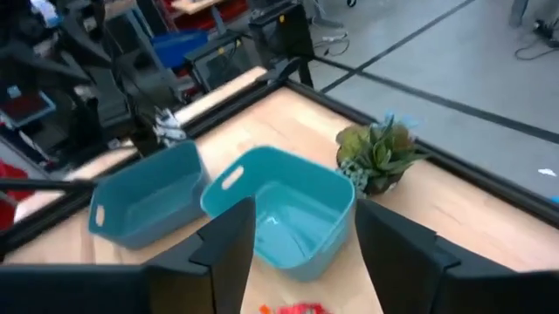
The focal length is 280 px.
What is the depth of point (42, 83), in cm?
33.2
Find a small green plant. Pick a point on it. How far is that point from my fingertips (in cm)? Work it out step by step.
Where the fingertips would meet: at (308, 207), depth ≈ 10.9 cm
Small green plant: at (377, 155), depth ≈ 37.0 cm
Forward = object depth - fingertip depth = 37.0 - 10.9 = 26.1 cm
Right of the fingertips ≈ 11.5 cm
Down from the fingertips ≈ -2.4 cm
Total distance = sqrt(forward^2 + right^2 + down^2) = sqrt(26.1^2 + 11.5^2 + (-2.4)^2) = 28.6 cm
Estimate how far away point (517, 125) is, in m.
1.514
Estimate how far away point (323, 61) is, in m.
2.693
